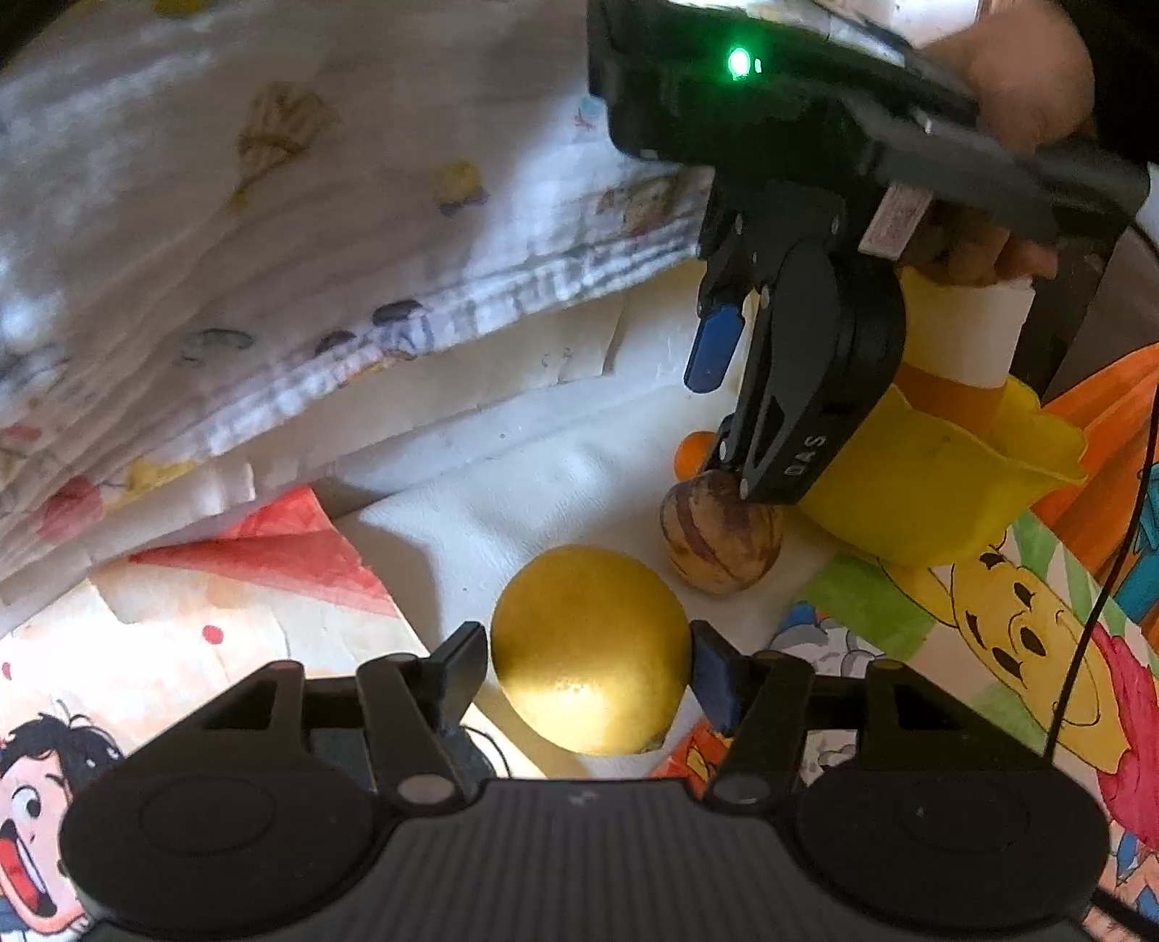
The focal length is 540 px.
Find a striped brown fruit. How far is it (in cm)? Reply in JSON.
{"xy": [720, 532], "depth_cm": 18.5}
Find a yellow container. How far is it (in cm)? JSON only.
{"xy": [934, 477], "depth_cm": 17.9}
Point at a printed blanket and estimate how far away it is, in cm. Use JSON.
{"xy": [289, 217], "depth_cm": 10.1}
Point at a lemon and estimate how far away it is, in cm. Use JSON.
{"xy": [591, 648], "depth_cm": 11.6}
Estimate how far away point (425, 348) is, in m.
0.147
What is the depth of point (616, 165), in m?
0.151
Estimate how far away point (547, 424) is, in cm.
26.1
